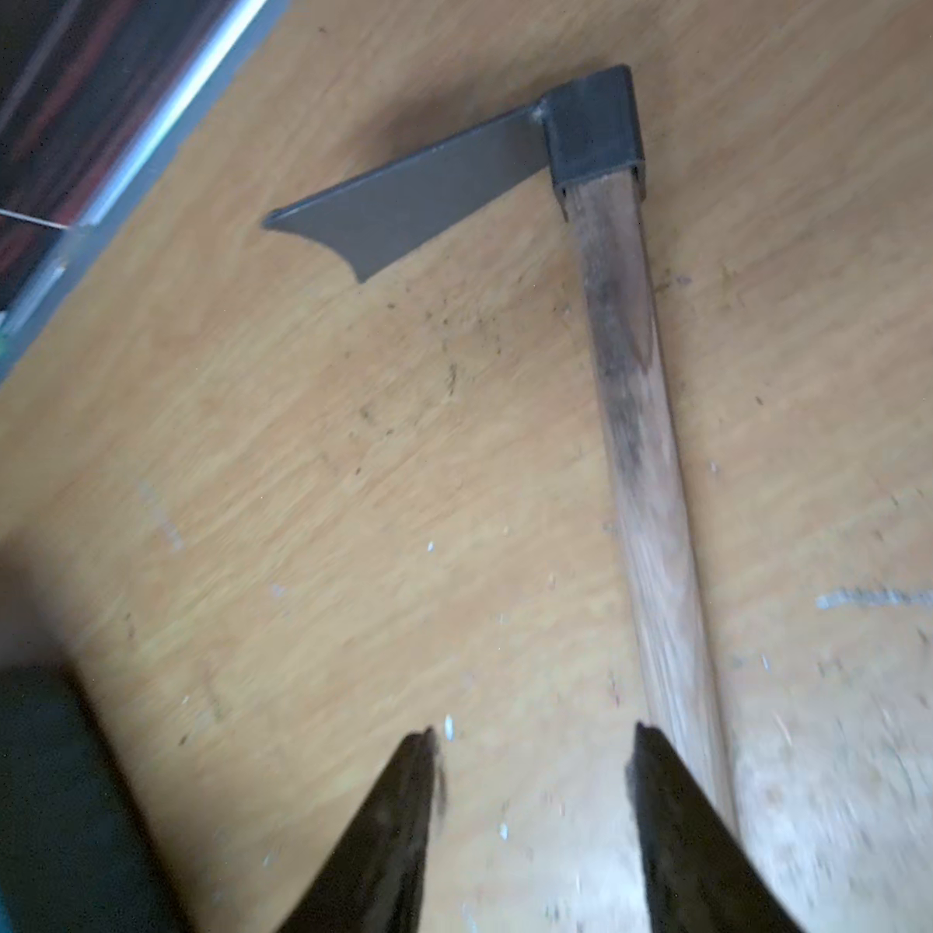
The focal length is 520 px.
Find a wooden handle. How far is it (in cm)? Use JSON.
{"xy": [605, 199], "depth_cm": 16.9}
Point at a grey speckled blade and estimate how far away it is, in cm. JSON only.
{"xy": [377, 215], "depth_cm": 19.5}
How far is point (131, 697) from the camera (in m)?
0.309
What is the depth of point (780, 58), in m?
0.175
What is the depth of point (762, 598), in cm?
18.2
